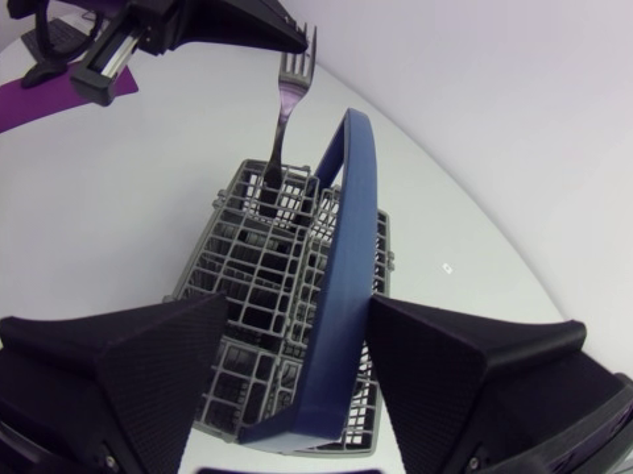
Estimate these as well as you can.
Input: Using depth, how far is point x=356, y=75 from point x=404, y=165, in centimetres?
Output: roughly 34.6 cm
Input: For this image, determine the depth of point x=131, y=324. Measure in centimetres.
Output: Approximately 5.8 cm.
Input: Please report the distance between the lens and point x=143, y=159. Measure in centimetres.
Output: The camera is 37.2 cm from point x=143, y=159.
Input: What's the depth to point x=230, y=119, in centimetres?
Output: The depth is 49.6 cm.
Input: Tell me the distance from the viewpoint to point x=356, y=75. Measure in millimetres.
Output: The depth is 759 mm.
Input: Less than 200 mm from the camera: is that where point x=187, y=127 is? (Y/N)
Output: N
